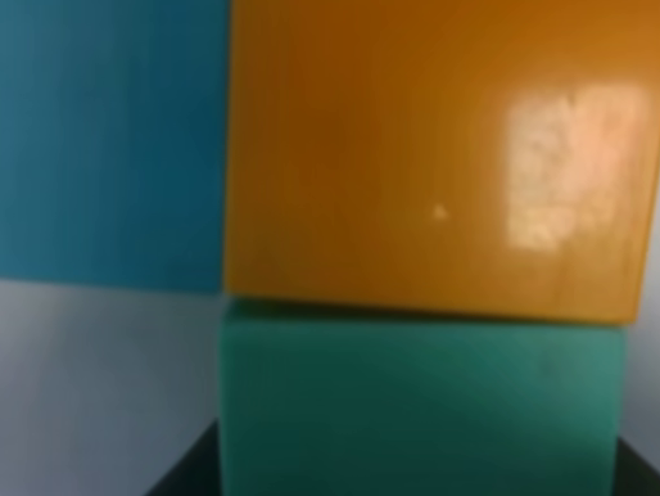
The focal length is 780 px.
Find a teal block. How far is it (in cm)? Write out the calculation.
Location: (374, 427)
Edge pixels: (221, 420), (618, 420)
Size in pixels = 618 - 221 = 397 px
Real size ≈ 4.0 cm
Depth = focal length * real size / size in pixels = 780 * 4.0 / 397 = 7.9 cm
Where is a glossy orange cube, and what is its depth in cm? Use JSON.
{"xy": [451, 89], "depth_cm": 7.1}
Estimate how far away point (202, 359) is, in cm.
11.3
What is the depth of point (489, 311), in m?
0.07
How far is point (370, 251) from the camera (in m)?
0.07
